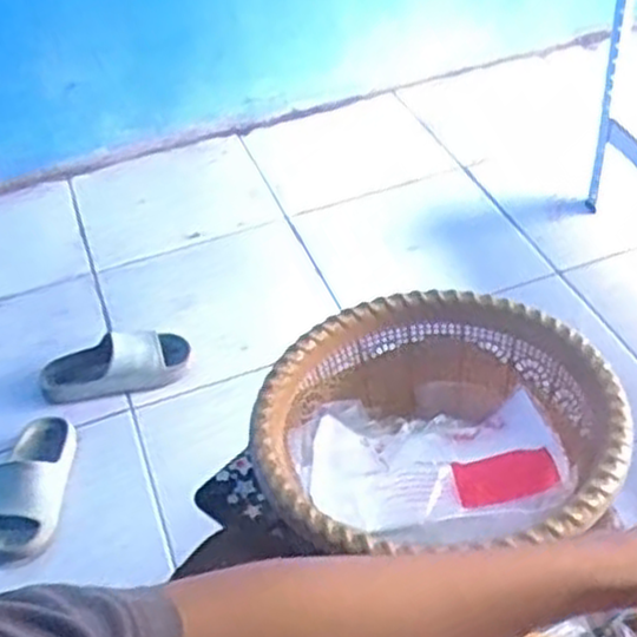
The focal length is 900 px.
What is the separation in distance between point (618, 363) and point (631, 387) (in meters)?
0.06

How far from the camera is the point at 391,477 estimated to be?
0.71 m

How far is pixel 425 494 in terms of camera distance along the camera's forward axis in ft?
2.31

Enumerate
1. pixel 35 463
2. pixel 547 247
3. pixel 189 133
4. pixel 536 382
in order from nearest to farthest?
1. pixel 536 382
2. pixel 35 463
3. pixel 547 247
4. pixel 189 133

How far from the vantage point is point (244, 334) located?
5.465ft

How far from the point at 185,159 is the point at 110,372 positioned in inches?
30.23

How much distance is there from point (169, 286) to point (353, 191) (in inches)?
17.95

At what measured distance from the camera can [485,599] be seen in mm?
411

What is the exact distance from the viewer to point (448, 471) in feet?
2.35

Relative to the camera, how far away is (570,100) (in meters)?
2.06

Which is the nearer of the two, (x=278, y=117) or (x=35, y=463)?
(x=35, y=463)

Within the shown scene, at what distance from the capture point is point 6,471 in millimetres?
1385

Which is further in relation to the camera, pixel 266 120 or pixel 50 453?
pixel 266 120

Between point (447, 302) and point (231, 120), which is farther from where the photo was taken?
point (231, 120)

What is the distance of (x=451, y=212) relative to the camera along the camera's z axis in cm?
181.0

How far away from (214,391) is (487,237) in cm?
61.8

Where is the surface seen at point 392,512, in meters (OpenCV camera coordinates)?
(0.058, 0.153, 0.701)

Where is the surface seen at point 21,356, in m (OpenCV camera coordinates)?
(-0.549, 0.072, 1.687)

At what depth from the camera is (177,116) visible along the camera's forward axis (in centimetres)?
215.4

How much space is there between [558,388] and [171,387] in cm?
93.5

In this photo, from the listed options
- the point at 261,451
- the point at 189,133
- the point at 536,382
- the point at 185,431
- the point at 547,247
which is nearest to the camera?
the point at 261,451

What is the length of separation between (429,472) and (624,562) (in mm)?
285

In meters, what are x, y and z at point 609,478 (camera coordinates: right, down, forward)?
(0.198, 0.109, 0.602)
